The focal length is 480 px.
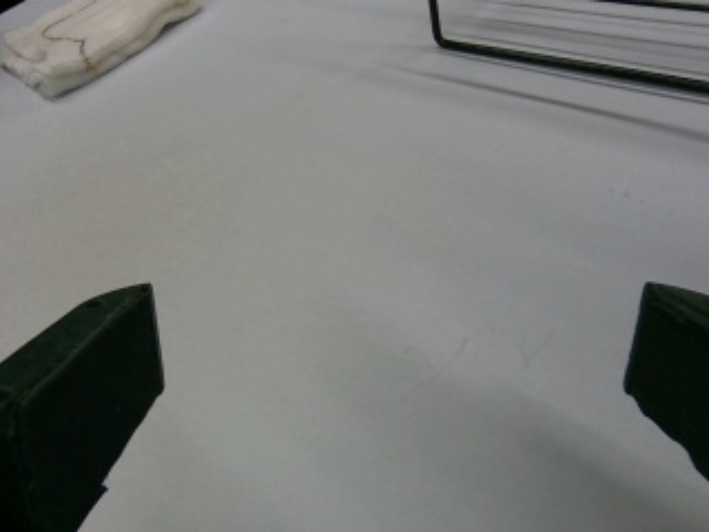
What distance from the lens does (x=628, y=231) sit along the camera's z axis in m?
0.161

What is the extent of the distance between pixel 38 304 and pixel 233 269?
9.1 cm

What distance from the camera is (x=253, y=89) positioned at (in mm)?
276

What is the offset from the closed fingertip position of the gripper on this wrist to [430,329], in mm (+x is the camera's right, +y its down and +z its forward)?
(17, 14, 42)

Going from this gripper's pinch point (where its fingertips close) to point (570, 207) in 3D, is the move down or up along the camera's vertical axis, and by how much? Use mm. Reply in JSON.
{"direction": "up", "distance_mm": 27}

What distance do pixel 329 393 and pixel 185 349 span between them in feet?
0.192

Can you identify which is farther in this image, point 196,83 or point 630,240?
point 196,83

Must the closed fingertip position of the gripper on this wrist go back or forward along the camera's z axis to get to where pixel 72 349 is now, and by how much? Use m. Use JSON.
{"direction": "back", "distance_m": 0.045}

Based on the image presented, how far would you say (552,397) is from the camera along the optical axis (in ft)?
0.436

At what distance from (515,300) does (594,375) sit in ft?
0.105

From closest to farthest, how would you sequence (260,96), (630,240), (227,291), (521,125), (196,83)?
(630,240), (227,291), (521,125), (260,96), (196,83)

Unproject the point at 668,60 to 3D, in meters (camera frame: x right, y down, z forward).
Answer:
(0.137, -0.089, 0.211)

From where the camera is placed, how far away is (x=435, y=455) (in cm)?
13.0

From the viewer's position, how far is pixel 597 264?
6.12 inches

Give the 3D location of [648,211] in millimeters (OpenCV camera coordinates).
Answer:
(100, -18, 164)

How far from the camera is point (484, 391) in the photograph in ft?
0.453

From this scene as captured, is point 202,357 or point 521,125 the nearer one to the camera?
point 202,357

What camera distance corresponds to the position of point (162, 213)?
22.3cm

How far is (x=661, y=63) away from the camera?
0.211 metres

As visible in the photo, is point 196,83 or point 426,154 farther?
point 196,83

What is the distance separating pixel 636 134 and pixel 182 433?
19.7 centimetres

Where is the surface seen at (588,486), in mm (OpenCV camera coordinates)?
(57, 54, 117)

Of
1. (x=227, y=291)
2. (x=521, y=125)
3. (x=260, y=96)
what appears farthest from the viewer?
(x=260, y=96)

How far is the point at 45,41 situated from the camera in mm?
377

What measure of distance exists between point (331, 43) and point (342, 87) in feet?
0.175

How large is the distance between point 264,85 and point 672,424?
25.8 centimetres

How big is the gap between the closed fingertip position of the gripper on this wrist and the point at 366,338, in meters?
0.049
